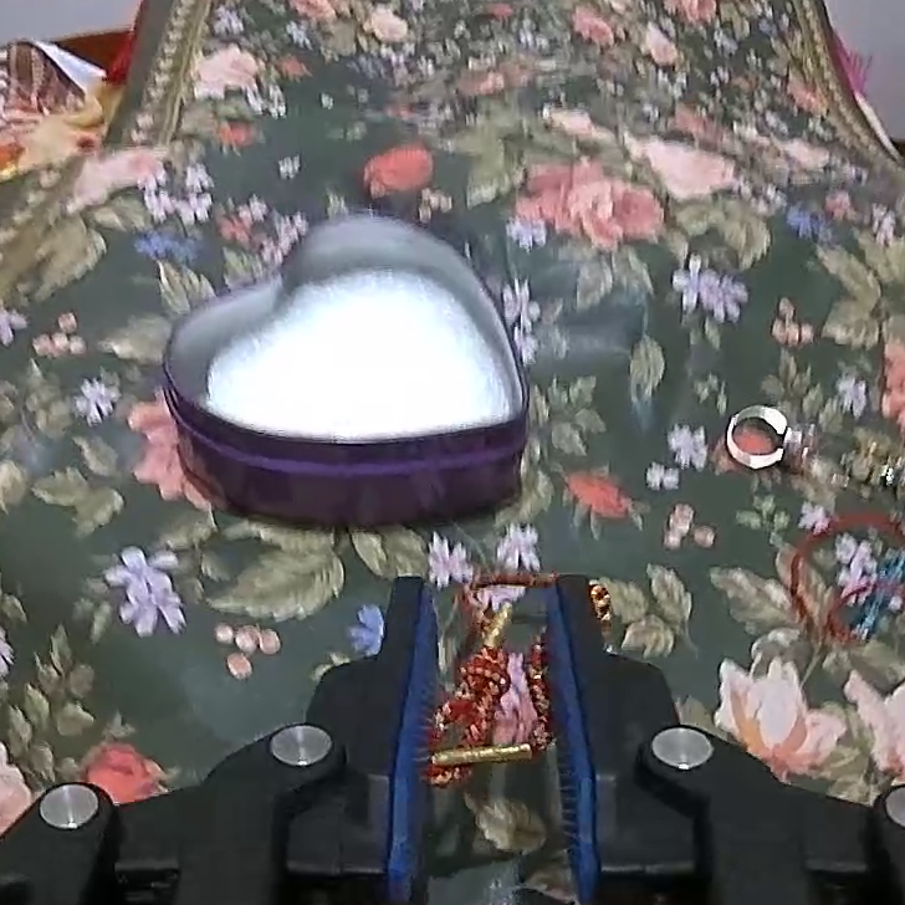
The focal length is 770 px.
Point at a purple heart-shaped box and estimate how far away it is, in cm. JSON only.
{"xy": [468, 469], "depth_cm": 19.4}
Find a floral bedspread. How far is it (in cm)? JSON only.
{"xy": [640, 138], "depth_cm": 34.6}
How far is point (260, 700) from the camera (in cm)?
15.6
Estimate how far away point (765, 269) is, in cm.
27.5
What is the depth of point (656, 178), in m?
0.32
